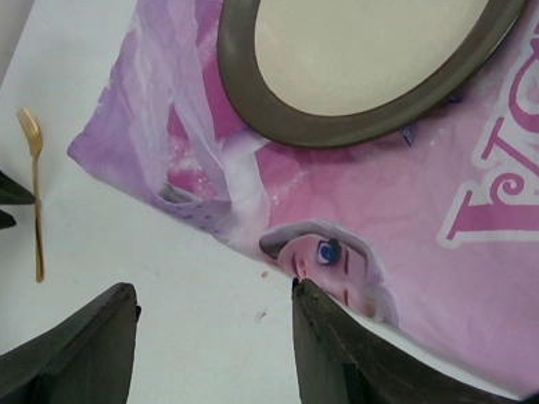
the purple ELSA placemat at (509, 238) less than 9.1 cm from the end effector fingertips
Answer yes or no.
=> No.
